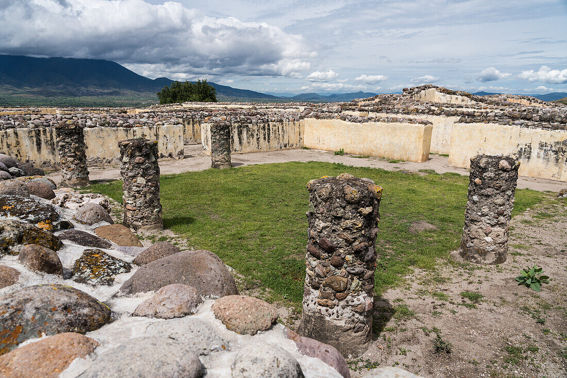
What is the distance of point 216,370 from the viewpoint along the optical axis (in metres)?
2.31

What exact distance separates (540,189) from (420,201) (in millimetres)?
4857

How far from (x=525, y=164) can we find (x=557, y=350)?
11396 mm

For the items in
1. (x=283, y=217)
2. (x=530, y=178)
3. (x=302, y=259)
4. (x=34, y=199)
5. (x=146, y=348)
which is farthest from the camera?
(x=530, y=178)

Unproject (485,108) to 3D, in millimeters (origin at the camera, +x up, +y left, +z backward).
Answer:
(4415, -11073, -19203)

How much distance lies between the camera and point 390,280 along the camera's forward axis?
5.93 meters

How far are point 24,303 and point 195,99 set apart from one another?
46.5 metres

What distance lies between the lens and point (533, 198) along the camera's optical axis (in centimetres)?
1074

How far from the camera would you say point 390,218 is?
894cm

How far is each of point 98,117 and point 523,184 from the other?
18.1m

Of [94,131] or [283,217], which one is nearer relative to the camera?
[283,217]

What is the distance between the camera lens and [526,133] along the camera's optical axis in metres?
13.2

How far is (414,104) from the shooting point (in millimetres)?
21469

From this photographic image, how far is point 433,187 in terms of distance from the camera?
1199 centimetres

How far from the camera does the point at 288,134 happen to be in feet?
67.4

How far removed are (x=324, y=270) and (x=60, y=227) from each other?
3.65 metres

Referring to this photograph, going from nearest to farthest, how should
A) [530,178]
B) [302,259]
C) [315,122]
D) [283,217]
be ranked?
1. [302,259]
2. [283,217]
3. [530,178]
4. [315,122]

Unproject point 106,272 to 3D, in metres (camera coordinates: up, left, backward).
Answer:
(-0.91, 1.94, -3.85)

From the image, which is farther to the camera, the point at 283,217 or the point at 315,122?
the point at 315,122

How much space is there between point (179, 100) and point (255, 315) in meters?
49.7

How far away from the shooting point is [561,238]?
7.69m

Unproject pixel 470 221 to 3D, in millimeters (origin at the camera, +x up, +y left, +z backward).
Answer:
(-653, -3730, -7004)

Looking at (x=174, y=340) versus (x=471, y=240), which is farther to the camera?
(x=471, y=240)
